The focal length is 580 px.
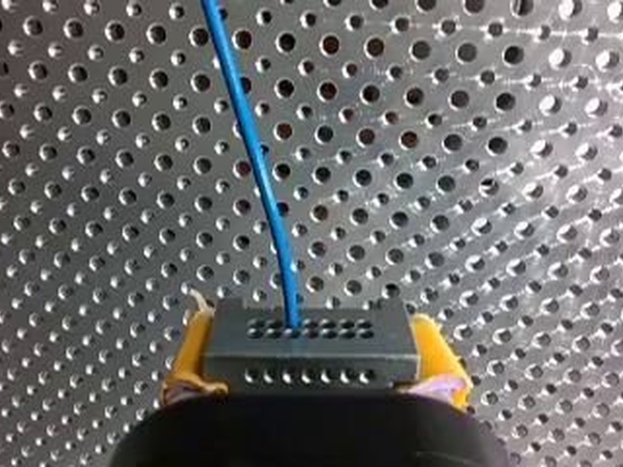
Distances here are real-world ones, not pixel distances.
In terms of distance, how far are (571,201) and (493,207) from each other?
0.036 meters

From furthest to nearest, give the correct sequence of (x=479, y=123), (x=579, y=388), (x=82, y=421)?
1. (x=82, y=421)
2. (x=579, y=388)
3. (x=479, y=123)

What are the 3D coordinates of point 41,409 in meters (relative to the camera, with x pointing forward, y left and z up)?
(0.365, 0.169, -0.111)

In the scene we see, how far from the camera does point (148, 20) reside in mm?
272

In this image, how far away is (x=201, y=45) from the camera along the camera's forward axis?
27.6 centimetres

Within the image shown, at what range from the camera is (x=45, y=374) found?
14.13 inches

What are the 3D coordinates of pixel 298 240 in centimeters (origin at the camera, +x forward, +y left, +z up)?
(30.4, 0.7, -0.4)

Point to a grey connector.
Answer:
[312, 345]

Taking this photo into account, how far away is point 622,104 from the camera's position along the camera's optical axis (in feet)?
0.868

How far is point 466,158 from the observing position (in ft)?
0.920

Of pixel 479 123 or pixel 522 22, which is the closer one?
pixel 522 22

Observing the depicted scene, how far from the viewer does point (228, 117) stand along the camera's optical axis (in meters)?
0.285

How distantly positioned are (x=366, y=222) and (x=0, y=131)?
19.2cm

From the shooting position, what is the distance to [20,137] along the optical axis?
299mm

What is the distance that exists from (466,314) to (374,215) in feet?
0.241

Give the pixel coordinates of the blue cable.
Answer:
(263,164)

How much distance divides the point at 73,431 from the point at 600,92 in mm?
352

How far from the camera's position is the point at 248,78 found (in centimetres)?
28.0

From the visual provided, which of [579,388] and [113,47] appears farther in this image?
[579,388]
